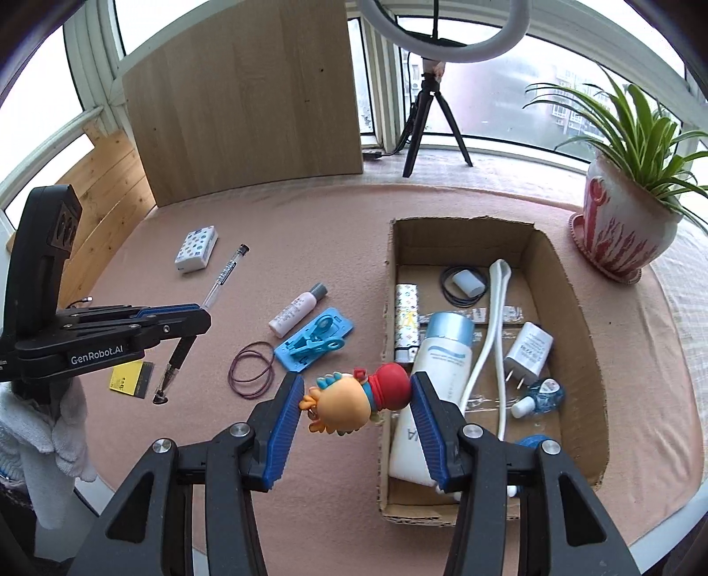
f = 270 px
[INFO] the pink felt-covered desk near (336, 231) distance to camera (inches): 14.2
[INFO] pixel (544, 254) distance to camera (inches): 9.1
[INFO] pixel (464, 424) distance to camera (inches): 3.1
[INFO] pixel (501, 315) distance to camera (inches): 9.0
[INFO] pixel (135, 247) distance to camera (inches): 17.8
